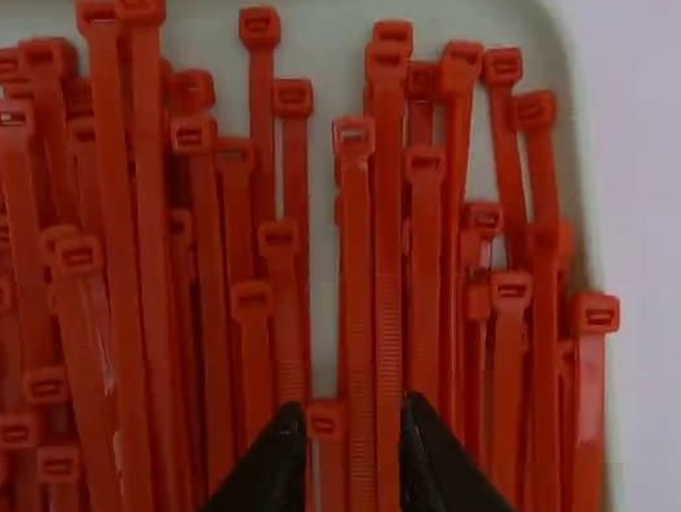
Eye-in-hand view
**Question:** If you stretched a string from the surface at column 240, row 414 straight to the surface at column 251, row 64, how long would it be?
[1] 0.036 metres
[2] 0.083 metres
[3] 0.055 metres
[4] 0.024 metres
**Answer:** 2

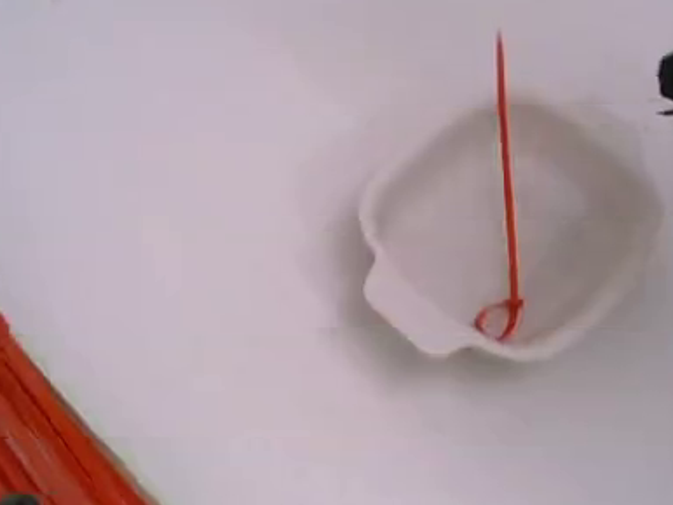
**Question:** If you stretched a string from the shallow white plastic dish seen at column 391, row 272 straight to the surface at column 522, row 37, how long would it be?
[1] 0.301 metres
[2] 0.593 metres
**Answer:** 1

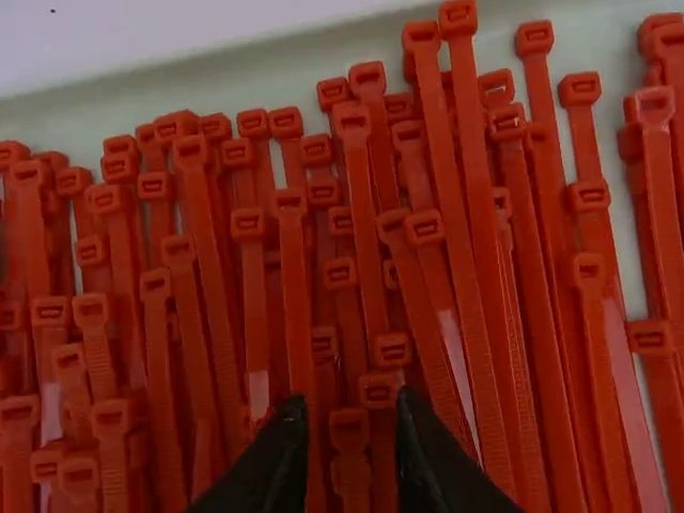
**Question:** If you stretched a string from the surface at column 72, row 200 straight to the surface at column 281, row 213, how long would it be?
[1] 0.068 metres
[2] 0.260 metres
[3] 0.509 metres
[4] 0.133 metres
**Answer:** 1

